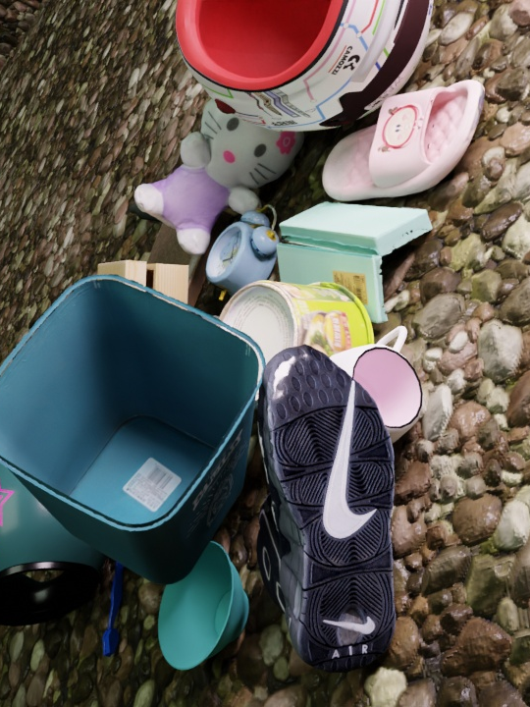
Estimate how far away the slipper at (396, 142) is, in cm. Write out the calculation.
Opposite edges: (325, 160), (476, 128)
Real size parallel to the image plane ~ 15.6 cm
Size in the image = sqrt((476 - 325)**2 + (160 - 128)**2) = 154 px
Focal length ~ 900 px
Distance from the camera = focal length * real size / size in the image = 900 * 15.6 / 154 = 91.2 cm
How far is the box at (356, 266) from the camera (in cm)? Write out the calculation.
Opposite edges: (279, 228), (431, 228)
Real size parallel to the image plane ~ 15.6 cm
Size in the image = 431 - 279 = 152 px
Distance from the camera = focal length * real size / size in the image = 900 * 15.6 / 152 = 92.4 cm
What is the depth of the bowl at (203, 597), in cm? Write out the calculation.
Opposite edges: (239, 575), (162, 653)
Real size parallel to the image plane ~ 10.6 cm
Size in the image = sqrt((239 - 162)**2 + (653 - 575)**2) = 110 px
Distance from the camera = focal length * real size / size in the image = 900 * 10.6 / 110 = 86.7 cm
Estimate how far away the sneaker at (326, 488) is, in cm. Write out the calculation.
Opposite edges: (320, 351), (320, 670)
Real size parallel to the image plane ~ 26.3 cm
Size in the image = 670 - 351 = 319 px
Distance from the camera = focal length * real size / size in the image = 900 * 26.3 / 319 = 74.2 cm
